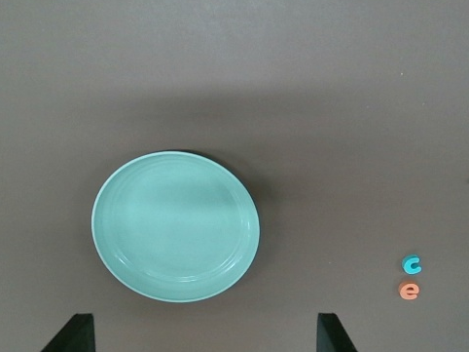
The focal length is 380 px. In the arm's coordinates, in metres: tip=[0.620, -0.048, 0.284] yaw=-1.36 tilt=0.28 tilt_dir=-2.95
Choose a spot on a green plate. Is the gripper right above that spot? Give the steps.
Green plate: pixel (174, 227)
Going straight down, the gripper lands at: (222, 142)
Offset right in the image ~ -0.061 m
Offset up in the image ~ -0.105 m
Image right, in the arm's axes = (cos(yaw), sin(yaw)) = (cos(-1.36), sin(-1.36)) = (0.209, -0.978)
Image up, in the arm's axes = (-sin(yaw), cos(yaw)) = (0.978, 0.209)
Move = offset right * image right + offset up * image up = -0.061 * (0.209, -0.978) + (-0.105) * (0.978, 0.209) = (-0.115, 0.038) m
New position = tip + move = (0.620, -0.048) + (-0.115, 0.038) = (0.505, -0.010) m
Length of the move = sqrt((-0.115)**2 + 0.038**2) = 0.121 m
Lined up (within 0.02 m)? 0.121 >= 0.02, so no
